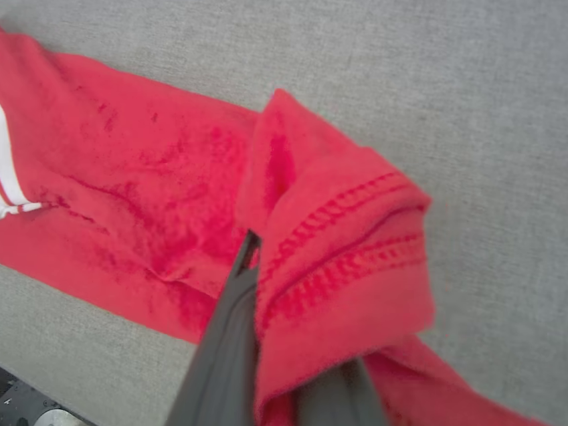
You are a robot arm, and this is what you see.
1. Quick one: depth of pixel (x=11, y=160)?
19.6 cm.
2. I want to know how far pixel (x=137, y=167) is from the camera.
19.2 cm.
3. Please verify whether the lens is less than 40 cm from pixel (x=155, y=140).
Yes.
